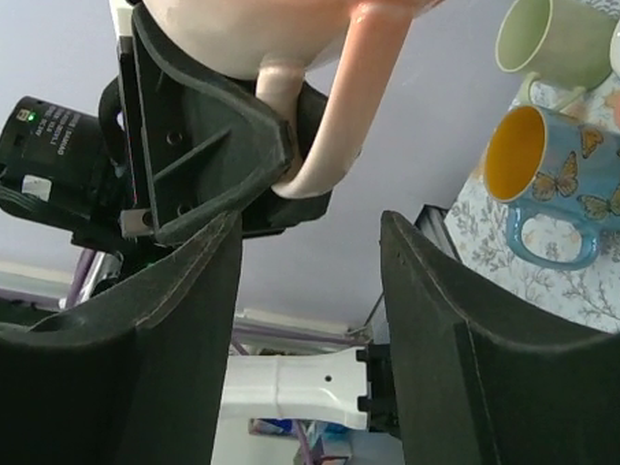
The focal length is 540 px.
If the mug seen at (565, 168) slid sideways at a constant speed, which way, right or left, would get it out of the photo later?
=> Left
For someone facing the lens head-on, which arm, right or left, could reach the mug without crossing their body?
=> Left
